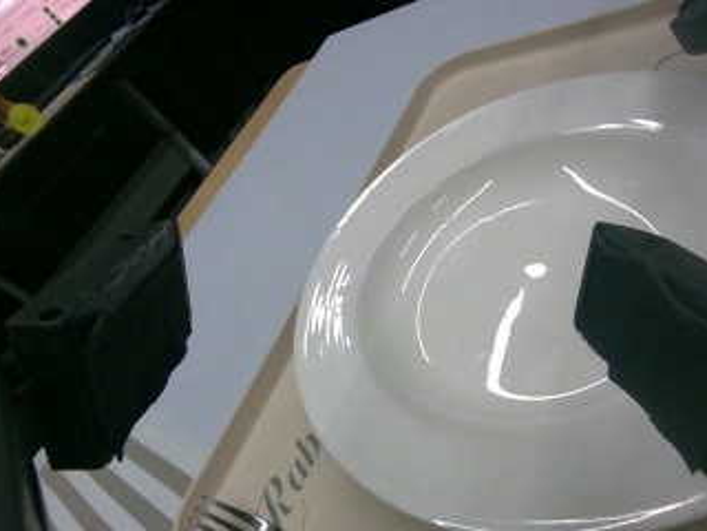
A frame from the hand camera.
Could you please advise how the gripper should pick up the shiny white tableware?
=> Grip it gently but firmly by the rim and keep it level, as it looks smooth and could slip or chip.
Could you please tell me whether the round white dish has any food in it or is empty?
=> It is empty.
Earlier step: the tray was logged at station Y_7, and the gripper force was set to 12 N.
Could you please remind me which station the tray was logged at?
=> Station Y_7
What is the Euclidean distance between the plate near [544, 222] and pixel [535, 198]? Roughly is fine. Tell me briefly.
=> Roughly 2 cm.
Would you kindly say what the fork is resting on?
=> The fork is resting on the beige tray.
